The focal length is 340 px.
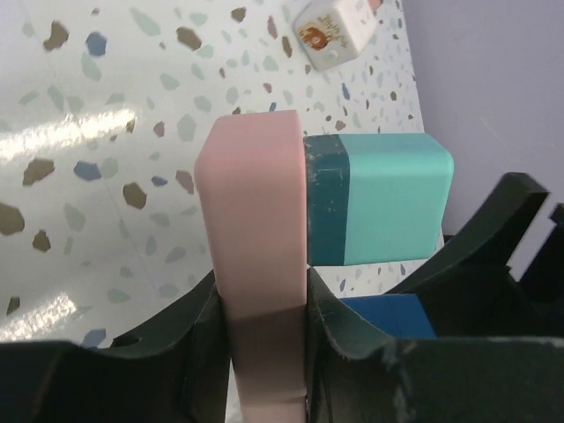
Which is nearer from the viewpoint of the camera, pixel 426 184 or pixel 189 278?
pixel 426 184

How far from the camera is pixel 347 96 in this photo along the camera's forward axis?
1.366ft

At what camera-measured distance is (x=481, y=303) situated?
180mm

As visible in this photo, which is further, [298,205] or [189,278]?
[189,278]

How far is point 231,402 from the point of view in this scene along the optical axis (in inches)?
11.39

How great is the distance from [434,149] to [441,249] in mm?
90

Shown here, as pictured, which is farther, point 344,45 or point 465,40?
point 465,40

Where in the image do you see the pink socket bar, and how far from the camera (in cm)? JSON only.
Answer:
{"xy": [252, 211], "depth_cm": 8.5}

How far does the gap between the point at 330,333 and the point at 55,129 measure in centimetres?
20.7

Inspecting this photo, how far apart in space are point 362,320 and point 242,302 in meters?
0.035

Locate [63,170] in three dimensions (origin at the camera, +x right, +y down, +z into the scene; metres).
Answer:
(-0.135, -0.026, 0.204)

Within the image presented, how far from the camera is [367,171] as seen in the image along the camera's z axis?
10.2 cm

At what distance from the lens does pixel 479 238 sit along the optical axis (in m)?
0.164

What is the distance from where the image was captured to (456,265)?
0.167 metres

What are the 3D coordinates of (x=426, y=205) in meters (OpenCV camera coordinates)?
(0.044, -0.003, 0.109)

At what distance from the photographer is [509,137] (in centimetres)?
53.8

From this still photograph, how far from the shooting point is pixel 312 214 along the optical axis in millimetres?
108

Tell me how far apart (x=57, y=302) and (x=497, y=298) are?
0.812 ft
